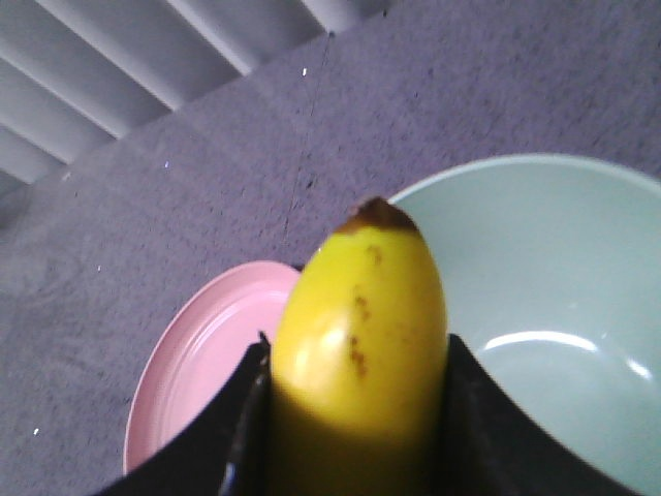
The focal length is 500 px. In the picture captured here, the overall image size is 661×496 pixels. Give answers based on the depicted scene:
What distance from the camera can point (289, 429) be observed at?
0.08 m

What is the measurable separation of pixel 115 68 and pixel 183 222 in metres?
0.27

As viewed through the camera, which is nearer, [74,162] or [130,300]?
[130,300]

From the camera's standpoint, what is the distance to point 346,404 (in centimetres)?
8.3

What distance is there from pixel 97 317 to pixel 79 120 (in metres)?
0.35

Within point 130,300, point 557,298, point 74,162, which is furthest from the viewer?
point 74,162

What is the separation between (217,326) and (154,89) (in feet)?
1.37

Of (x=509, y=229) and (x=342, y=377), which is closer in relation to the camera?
(x=342, y=377)

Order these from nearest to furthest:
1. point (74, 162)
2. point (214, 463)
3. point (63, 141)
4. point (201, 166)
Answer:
point (214, 463) → point (201, 166) → point (63, 141) → point (74, 162)

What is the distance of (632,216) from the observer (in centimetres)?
19.1

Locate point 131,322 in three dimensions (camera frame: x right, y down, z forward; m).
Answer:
(-0.210, 0.089, 0.526)

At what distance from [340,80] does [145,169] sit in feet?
1.08

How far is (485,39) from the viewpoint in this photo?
0.41m

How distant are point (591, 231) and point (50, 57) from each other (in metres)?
0.70

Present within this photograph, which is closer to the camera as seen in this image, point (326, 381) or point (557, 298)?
point (326, 381)

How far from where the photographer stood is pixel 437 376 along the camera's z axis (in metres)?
0.09

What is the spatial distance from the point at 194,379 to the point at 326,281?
36.1 cm

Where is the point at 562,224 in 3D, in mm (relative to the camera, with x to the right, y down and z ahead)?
(100, -5, 224)

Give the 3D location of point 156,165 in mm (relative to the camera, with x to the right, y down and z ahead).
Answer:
(-239, -96, 682)

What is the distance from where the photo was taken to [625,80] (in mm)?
318

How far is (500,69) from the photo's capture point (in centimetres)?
38.6

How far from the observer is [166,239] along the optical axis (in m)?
0.57

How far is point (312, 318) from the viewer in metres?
0.09
